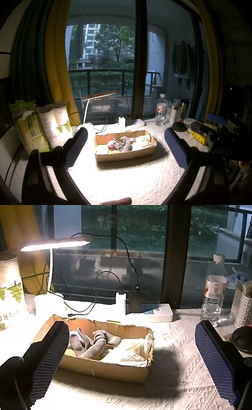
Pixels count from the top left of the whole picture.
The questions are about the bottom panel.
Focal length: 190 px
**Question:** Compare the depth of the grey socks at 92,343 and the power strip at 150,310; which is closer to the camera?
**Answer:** the grey socks

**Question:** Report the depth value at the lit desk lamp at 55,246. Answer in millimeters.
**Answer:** 379 millimeters.

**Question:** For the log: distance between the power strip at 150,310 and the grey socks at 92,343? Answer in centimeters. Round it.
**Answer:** About 24 centimeters apart.

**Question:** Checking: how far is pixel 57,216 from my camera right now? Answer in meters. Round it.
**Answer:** Around 0.62 meters.

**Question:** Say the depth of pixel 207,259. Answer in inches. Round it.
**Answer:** The depth is 26 inches.

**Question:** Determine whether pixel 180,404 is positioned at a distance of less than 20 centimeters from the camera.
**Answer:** no

